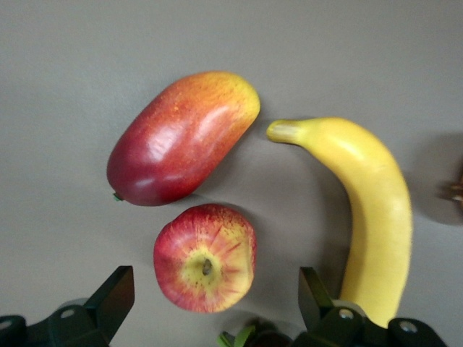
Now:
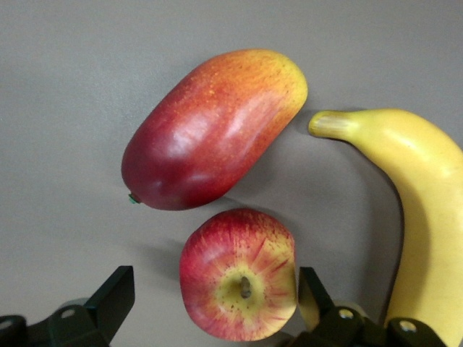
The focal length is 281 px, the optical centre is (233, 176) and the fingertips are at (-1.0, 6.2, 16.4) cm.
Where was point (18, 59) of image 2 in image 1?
[20, 81]
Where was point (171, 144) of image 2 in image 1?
[145, 151]
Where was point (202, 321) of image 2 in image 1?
[172, 295]
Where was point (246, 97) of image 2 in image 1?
[204, 111]
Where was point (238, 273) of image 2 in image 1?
[201, 255]
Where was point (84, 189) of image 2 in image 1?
[77, 190]
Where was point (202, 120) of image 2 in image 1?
[168, 131]
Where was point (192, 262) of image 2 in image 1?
[162, 246]
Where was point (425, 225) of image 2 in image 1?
[361, 214]
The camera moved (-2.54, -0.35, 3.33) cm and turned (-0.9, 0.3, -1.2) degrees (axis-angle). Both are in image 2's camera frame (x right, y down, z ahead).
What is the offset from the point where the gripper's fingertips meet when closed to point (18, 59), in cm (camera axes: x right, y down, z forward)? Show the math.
Same point in image 1: (20, 81)
Lens distortion: small
Without the rotation = (20, 81) rotated by (0.9, -0.3, 1.2) degrees = (19, 71)
Shift in y = 71 - 59 = 12 px
Pixels from centre = 71 - 176 = -105 px
Depth = (focal length * move down - pixels from centre * move ahead) / shift = (281 * (-0.35) - (-105) * 3.33) / 12 = (-98.35 - (-349.65)) / 12 = 251.3 / 12 = 20.9 cm
Right of the camera ~ -16.2 cm
Down from the camera ~ -8.8 cm
From the fingertips = (right, down, depth) - fingertips = (-16.2, -8.8, 20.9) - (-1.0, 6.2, 16.4) = (-15.2, -15.0, 4.5) cm
Is that point where the fingertips would close? no
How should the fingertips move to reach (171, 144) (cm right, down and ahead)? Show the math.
Same point in image 1: (145, 151)
Lens distortion: small
Without the rotation = (145, 151) rotated by (0.9, -0.3, 1.2) degrees = (144, 145)
Shift in x = 144 - 171 = -27 px
Pixels from centre = 144 - 233 = -89 px
Depth = (focal length * move right - pixels from centre * move ahead) / shift = (281 * (-2.54) - (-89) * 3.33) / (-27) = (-713.74 - (-296.37)) / (-27) = -417.37 / (-27) = 15.5 cm
Right of the camera = (x - centre x) * depth / focal length = (171 - 233) * 15.5 / 281 = -3.4 cm
Down from the camera = (y - centre y) * depth / focal length = (144 - 176) * 15.5 / 281 = -1.8 cm
From the fingertips = (right, down, depth) - fingertips = (-3.4, -1.8, 15.5) - (-1.0, 6.2, 16.4) = (-2.4, -8.0, -0.9) cm
Is that point where the fingertips would close? no
